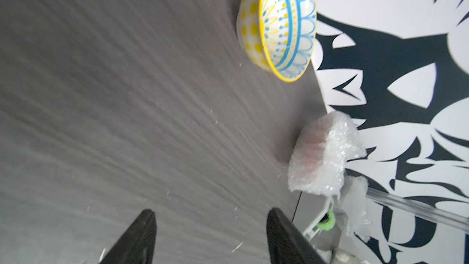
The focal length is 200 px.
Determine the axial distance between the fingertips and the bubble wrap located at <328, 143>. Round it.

19 centimeters

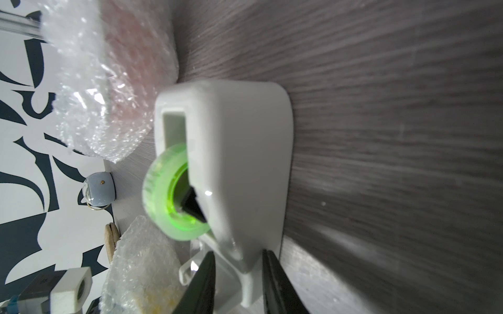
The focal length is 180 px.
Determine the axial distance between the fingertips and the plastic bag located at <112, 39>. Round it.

5 centimeters

